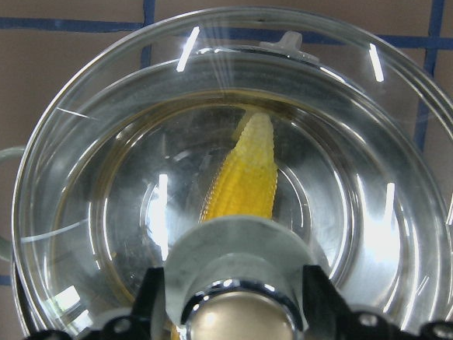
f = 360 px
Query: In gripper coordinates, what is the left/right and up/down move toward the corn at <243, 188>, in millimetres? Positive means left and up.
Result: -12, 29
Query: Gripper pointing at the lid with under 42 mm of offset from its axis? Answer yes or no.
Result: No.
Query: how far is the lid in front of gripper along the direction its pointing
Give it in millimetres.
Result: 98
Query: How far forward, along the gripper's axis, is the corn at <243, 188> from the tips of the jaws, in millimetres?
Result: 77
